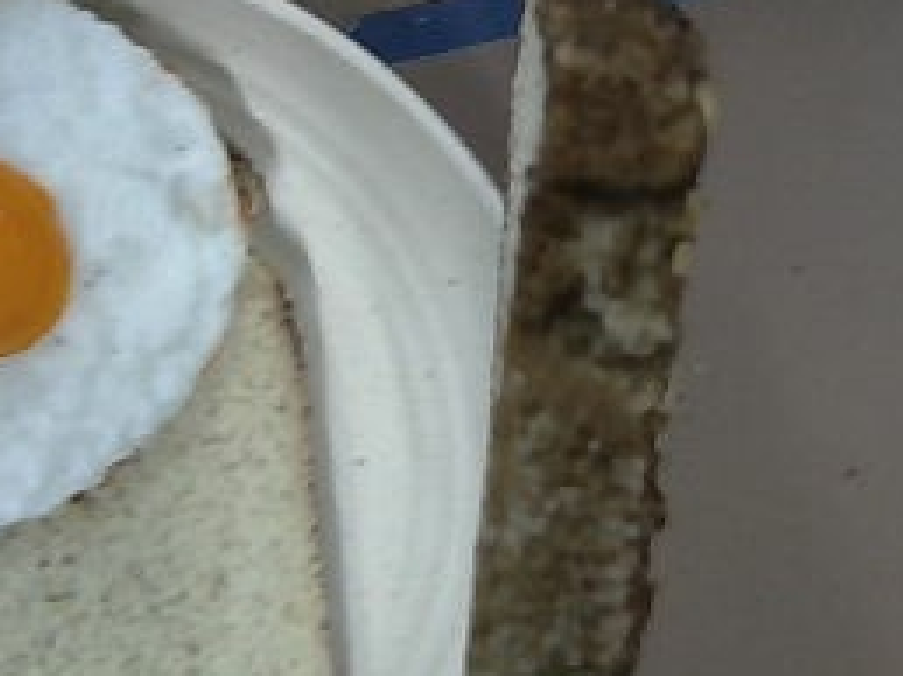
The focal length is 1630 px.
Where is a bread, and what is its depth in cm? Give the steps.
Pixel: (610, 68)
Edges: (494, 413), (661, 429)
Size in the image = sqrt((661 - 494)**2 + (429 - 413)**2) = 168 px
Physical size ~ 1.7 cm
Depth = focal length * physical size / size in the image = 1630 * 1.7 / 168 = 16.5 cm
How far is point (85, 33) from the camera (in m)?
0.265
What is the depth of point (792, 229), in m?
0.327
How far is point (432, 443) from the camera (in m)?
0.304
